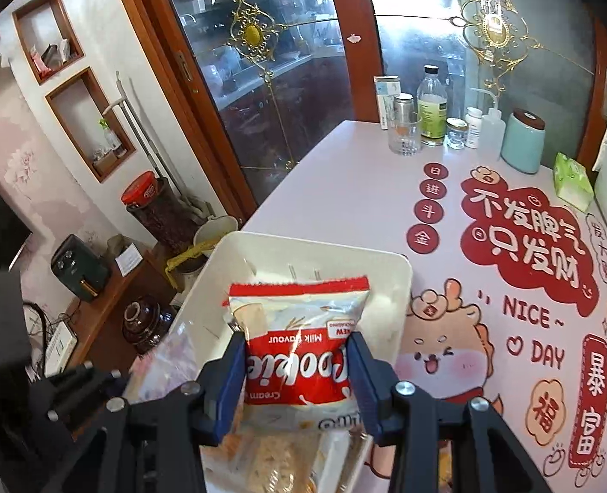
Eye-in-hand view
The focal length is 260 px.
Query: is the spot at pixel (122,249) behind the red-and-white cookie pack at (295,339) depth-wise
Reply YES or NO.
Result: YES
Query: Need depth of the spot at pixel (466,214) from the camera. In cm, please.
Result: The spot at pixel (466,214) sits about 39.9 cm away.
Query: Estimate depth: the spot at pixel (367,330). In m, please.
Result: It's roughly 0.310 m from the lens.
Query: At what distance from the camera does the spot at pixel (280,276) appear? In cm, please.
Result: Depth: 38.6 cm.
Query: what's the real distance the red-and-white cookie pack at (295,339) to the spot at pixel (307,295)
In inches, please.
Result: That's roughly 0.9 in.
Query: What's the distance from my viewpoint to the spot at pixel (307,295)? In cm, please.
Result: I'd say 12.0 cm.
